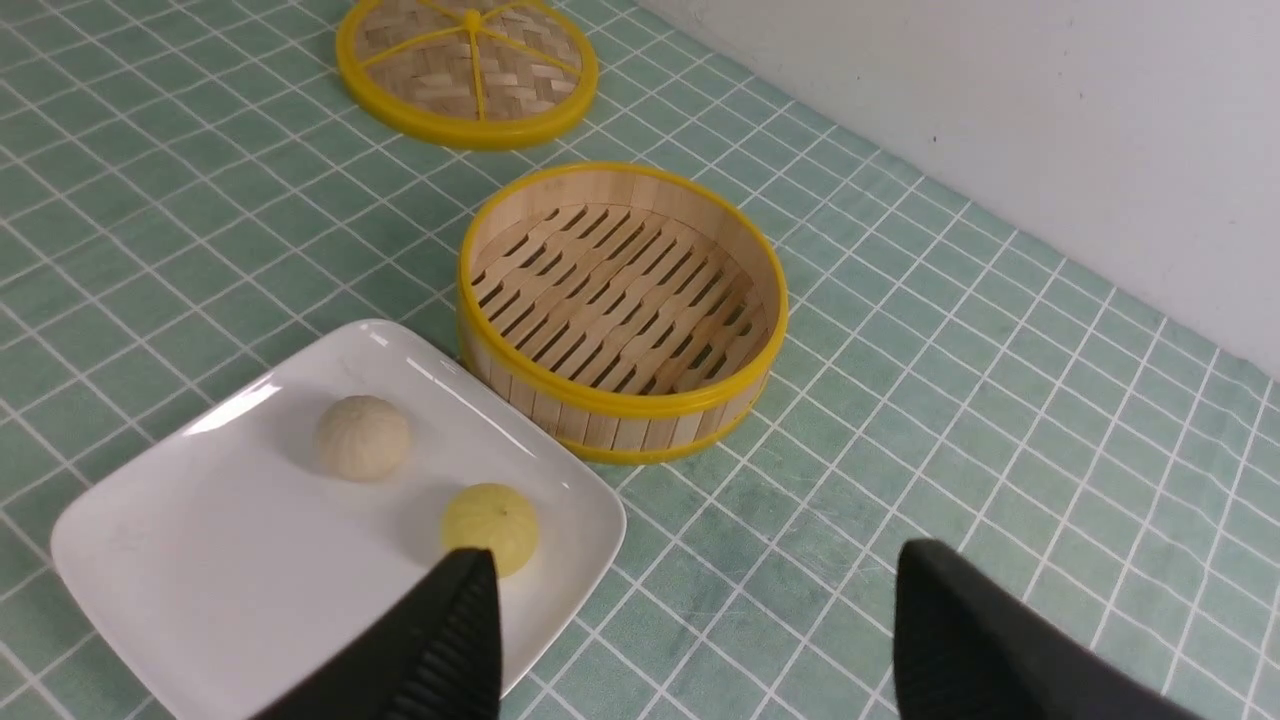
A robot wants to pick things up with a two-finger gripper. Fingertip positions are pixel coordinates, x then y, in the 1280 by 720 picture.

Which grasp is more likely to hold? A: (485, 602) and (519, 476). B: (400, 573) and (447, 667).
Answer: A

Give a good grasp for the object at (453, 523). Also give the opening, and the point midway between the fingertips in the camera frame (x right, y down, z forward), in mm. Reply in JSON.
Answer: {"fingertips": [[442, 502], [547, 566]], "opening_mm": 73, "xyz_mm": [-96, 91, 524]}

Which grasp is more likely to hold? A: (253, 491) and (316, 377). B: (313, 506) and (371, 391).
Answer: B

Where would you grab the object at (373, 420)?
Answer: [[296, 458], [428, 443]]

